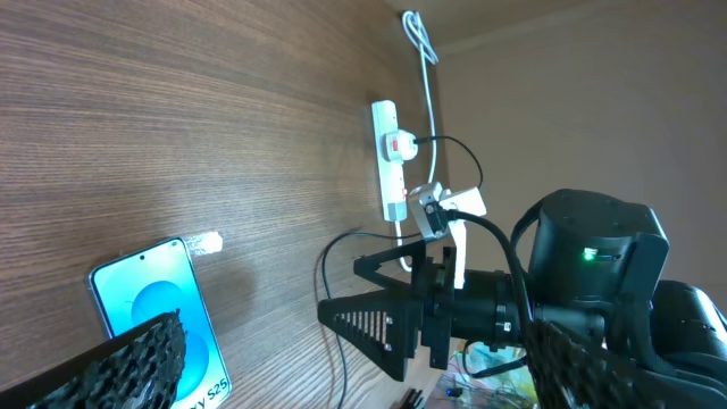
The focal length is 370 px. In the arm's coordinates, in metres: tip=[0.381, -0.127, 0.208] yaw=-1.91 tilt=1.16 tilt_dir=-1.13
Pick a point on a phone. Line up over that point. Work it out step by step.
Phone: pixel (144, 285)
Going straight down, the gripper lands at: (26, 309)
Gap right in the image ≈ 0.060 m
Gap up in the image ≈ 0.015 m
Image right, in the arm's axes = (cos(yaw), sin(yaw)) = (cos(-1.91), sin(-1.91)) = (-0.333, -0.943)
Image up, in the arm's axes = (-sin(yaw), cos(yaw)) = (0.943, -0.333)
Move = gap right × image right + gap up × image up = 0.060 × (-0.333, -0.943) + 0.015 × (0.943, -0.333) = (-0.006, -0.062) m
New position = tip + move = (0.381, -0.127) + (-0.006, -0.062) = (0.375, -0.189) m
Length of the move = √((-0.006)² + (-0.062)²) = 0.062 m
Already lined up (within 0.02 m)? 0.062 ≥ 0.02, so no
